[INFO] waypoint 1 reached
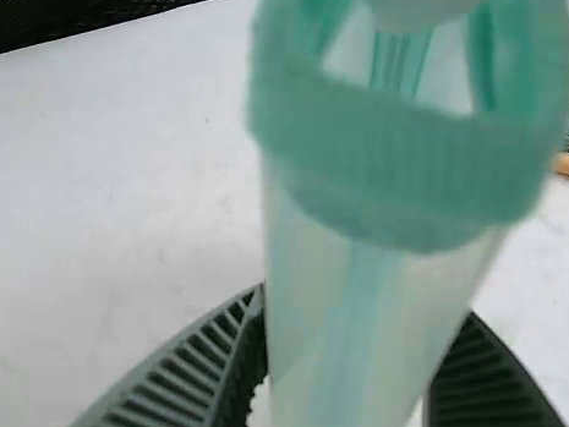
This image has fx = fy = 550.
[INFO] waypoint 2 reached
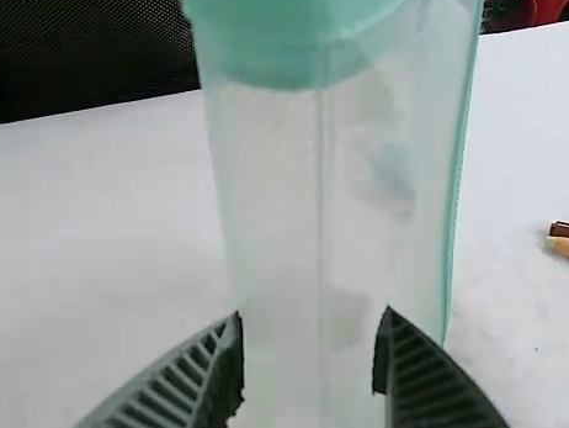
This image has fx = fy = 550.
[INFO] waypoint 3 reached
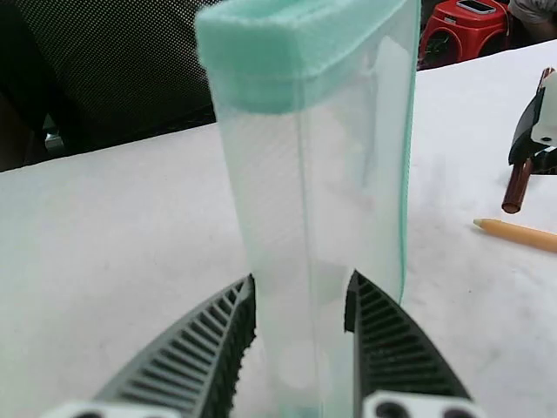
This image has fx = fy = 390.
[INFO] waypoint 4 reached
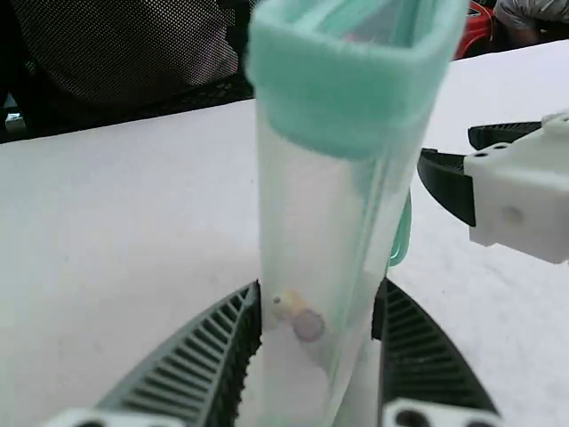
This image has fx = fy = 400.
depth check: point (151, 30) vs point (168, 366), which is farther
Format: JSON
{"answer": "point (151, 30)"}
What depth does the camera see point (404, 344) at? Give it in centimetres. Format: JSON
{"answer_cm": 9.7}
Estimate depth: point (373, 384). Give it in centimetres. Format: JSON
{"answer_cm": 22.6}
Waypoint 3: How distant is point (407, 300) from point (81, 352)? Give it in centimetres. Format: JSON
{"answer_cm": 22.5}
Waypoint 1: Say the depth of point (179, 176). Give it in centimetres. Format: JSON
{"answer_cm": 33.2}
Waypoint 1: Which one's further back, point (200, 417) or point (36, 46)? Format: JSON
{"answer": "point (36, 46)"}
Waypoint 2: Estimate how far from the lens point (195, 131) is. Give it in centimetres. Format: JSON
{"answer_cm": 41.5}
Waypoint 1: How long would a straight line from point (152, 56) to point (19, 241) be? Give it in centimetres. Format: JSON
{"answer_cm": 17.0}
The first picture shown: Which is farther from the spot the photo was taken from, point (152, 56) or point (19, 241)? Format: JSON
{"answer": "point (152, 56)"}
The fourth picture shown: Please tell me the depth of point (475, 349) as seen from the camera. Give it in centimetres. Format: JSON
{"answer_cm": 23.7}
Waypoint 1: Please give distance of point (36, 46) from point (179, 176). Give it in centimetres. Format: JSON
{"answer_cm": 19.9}
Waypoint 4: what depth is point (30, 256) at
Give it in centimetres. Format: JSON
{"answer_cm": 31.3}
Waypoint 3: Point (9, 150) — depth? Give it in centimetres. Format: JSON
{"answer_cm": 114.2}
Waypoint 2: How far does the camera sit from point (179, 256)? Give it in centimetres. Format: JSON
{"answer_cm": 32.5}
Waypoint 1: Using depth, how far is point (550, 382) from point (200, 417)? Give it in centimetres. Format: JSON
{"answer_cm": 19.2}
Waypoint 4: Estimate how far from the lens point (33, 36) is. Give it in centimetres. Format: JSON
{"answer_cm": 50.6}
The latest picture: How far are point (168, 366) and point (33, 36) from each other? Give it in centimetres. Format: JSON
{"answer_cm": 57.0}
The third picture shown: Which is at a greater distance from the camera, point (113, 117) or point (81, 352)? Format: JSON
{"answer": "point (113, 117)"}
